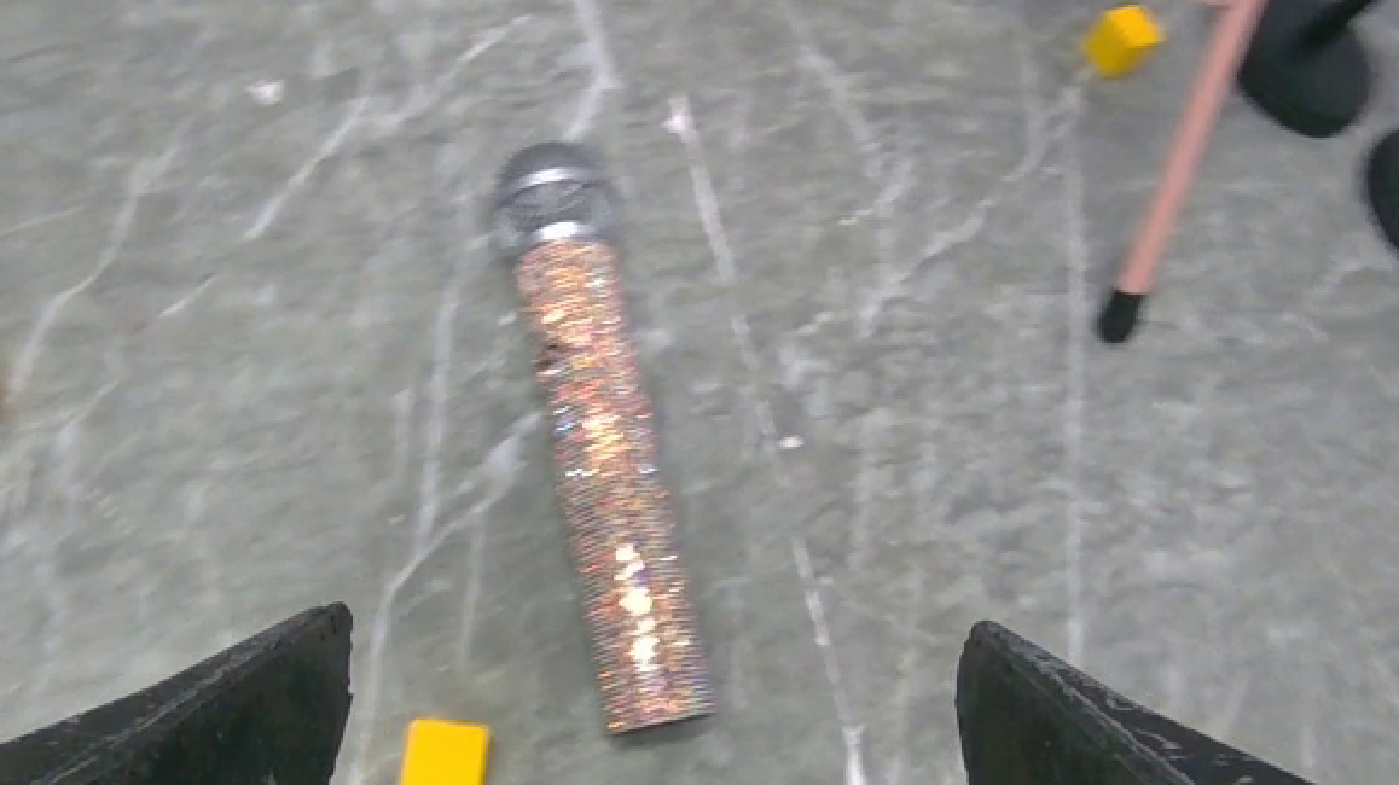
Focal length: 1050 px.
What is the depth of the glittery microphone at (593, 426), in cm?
39.4
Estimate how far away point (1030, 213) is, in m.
0.528
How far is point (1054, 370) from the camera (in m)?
0.501
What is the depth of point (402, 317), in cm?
41.0
